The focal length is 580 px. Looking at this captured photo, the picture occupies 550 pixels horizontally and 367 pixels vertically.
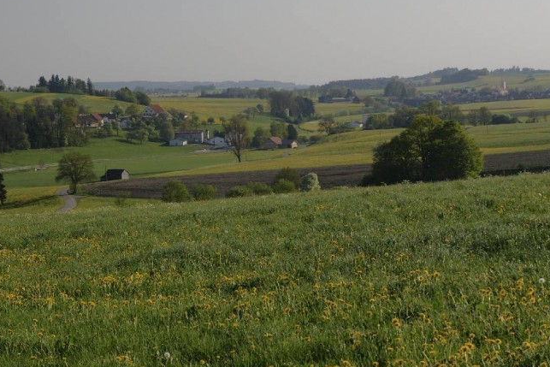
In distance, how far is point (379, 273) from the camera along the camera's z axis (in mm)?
9373

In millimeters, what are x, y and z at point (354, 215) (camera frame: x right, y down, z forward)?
(2105, 842, 15422)

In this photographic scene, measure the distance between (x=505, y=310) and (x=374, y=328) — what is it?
151 cm

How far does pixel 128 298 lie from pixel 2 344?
229 centimetres

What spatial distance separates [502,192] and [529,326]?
11.5m

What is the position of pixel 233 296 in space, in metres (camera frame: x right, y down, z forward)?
(-0.66, 1.77, 9.15)

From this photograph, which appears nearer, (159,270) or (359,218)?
(159,270)

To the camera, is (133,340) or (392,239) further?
(392,239)

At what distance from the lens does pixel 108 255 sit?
45.1 feet

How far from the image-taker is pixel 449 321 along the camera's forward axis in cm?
667

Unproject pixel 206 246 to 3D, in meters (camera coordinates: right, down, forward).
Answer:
(-1.54, 1.42, 13.10)

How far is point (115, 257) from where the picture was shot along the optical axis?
13.4m

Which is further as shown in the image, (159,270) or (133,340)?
(159,270)

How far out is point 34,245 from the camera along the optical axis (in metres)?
16.6

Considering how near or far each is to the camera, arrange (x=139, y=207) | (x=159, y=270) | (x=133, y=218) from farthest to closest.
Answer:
(x=139, y=207), (x=133, y=218), (x=159, y=270)

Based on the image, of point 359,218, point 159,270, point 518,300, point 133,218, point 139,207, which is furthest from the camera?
point 139,207

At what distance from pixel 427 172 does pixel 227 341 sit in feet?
224

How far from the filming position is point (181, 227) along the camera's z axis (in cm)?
1705

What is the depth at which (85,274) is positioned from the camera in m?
11.8

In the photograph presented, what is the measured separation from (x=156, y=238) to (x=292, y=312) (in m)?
8.33

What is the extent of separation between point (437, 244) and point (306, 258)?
8.06ft

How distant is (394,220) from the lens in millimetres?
14152

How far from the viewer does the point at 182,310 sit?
27.5ft
